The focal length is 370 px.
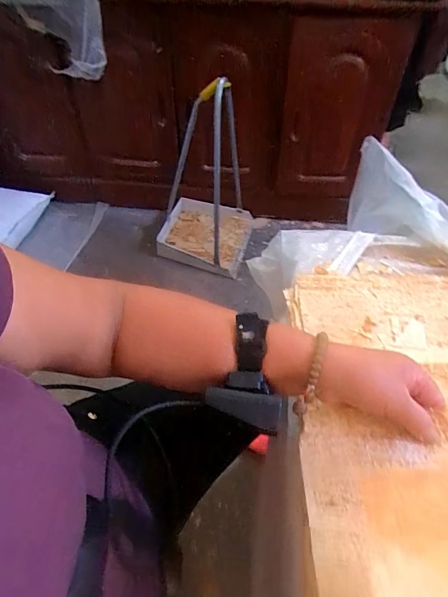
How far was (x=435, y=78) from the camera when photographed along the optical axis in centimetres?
213.5

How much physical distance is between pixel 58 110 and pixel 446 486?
1.330 meters

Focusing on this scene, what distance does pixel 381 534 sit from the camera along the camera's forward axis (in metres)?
0.198

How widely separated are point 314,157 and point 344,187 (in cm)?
18.1

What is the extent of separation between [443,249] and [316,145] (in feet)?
2.080

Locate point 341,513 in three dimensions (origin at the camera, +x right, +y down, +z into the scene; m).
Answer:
(0.101, 0.186, 0.321)

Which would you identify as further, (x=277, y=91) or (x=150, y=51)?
(x=150, y=51)

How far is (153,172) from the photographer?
129.5 centimetres

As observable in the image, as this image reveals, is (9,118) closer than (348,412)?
No

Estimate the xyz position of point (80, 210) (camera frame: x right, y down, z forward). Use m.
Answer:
(-0.545, -0.336, 1.416)

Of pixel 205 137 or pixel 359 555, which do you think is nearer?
pixel 359 555

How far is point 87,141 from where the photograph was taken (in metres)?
1.236

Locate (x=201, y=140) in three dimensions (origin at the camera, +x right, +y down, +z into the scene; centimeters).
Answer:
(-7.1, -48.9, 115.1)

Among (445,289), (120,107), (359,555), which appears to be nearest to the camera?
(359,555)

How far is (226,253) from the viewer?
50.66 inches

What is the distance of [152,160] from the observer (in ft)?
4.067

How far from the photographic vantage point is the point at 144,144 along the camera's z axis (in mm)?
1205

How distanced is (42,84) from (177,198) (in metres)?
0.546

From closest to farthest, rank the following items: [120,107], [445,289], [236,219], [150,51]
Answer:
[445,289] → [150,51] → [120,107] → [236,219]

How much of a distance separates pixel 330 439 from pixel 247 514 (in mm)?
547

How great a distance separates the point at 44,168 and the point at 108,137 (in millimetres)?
271

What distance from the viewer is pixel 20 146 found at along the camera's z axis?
1240 millimetres

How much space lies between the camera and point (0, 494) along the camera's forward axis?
0.215 m
